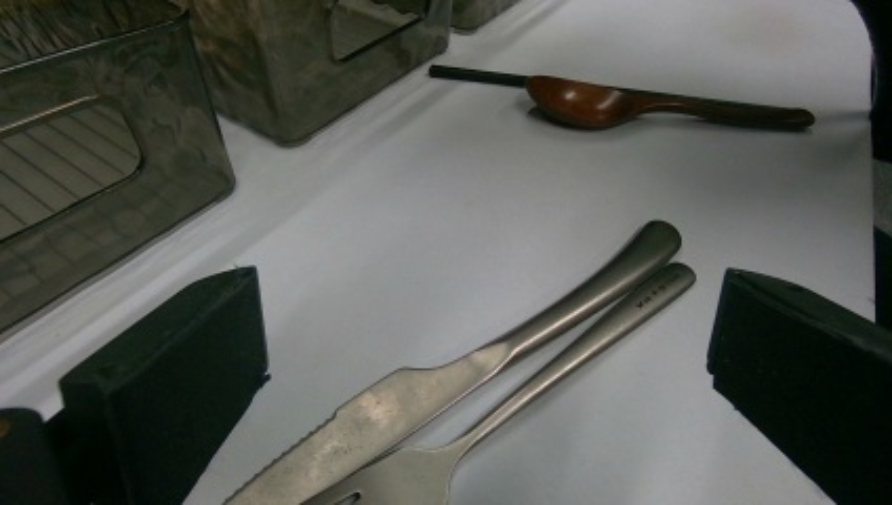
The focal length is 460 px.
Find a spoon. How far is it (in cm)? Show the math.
Pixel: (590, 106)
Endpoints: (617, 126), (622, 88)
Size in the image = sqrt((622 - 617)^2 + (126 - 88)^2) = 38 px
Real size: about 2.3 cm
Depth = focal length * real size / size in the image = 460 * 2.3 / 38 = 27.8 cm
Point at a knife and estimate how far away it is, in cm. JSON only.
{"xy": [407, 398], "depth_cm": 15.1}
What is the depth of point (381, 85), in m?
0.267
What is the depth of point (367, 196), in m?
0.213
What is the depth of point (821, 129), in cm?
27.9
